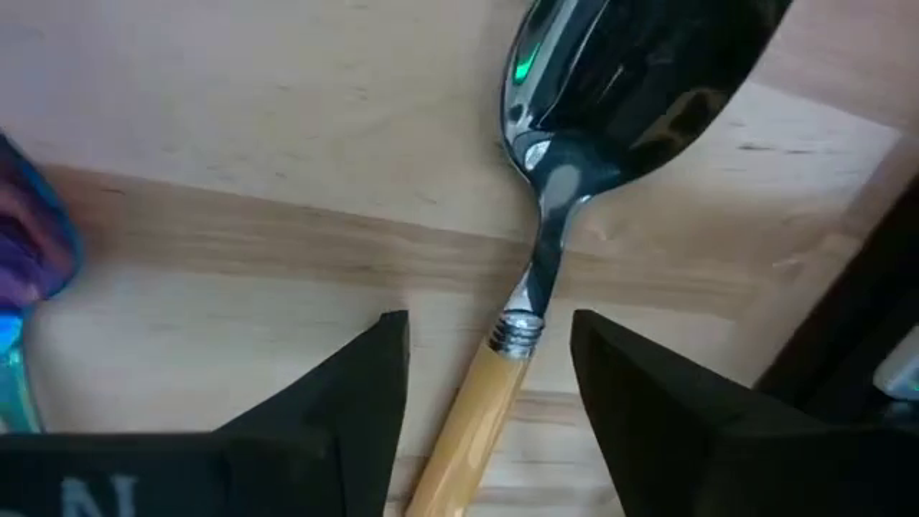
### From fingertips to the orange-handled spoon at (539,273), what's the distance? Roughly is fine. Write numbers in words.
two centimetres

